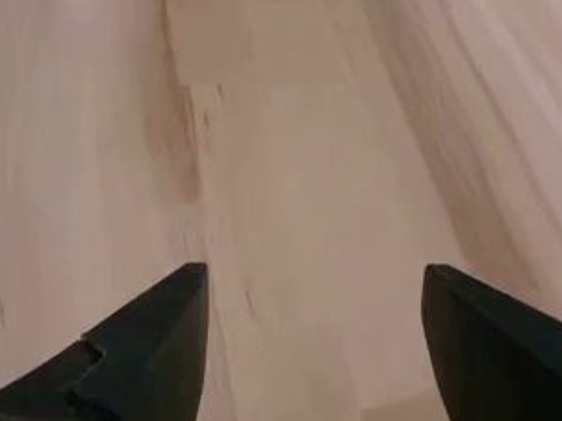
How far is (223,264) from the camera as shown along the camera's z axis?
26.4cm

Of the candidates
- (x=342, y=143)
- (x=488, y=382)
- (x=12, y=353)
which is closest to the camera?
(x=488, y=382)

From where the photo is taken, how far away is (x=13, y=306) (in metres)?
0.248

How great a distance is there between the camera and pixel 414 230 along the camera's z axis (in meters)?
0.279

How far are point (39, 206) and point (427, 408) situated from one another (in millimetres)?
189

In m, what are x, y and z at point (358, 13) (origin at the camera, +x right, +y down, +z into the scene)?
(0.047, -0.119, 0.359)

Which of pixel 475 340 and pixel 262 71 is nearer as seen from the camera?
pixel 475 340

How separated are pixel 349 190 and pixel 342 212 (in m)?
0.013

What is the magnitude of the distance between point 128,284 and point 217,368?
0.174 feet

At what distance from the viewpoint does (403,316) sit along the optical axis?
25.6cm

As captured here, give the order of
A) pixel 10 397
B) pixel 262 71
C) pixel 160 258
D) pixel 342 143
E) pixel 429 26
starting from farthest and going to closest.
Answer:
pixel 429 26 → pixel 262 71 → pixel 342 143 → pixel 160 258 → pixel 10 397

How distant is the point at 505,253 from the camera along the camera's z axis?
0.275 meters

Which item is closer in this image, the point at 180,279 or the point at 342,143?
the point at 180,279

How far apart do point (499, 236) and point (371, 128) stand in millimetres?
83

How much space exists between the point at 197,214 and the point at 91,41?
132mm

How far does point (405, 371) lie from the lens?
0.244 m

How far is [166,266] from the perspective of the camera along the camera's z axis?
262 millimetres

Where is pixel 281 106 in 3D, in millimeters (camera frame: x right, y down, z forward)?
(0, -55, 315)

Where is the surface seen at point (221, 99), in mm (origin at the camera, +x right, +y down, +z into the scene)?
(-31, -59, 315)

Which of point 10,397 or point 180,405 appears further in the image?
point 180,405

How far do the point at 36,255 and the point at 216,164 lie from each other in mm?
92

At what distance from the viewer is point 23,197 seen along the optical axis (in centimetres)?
27.7

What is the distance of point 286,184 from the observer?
289mm
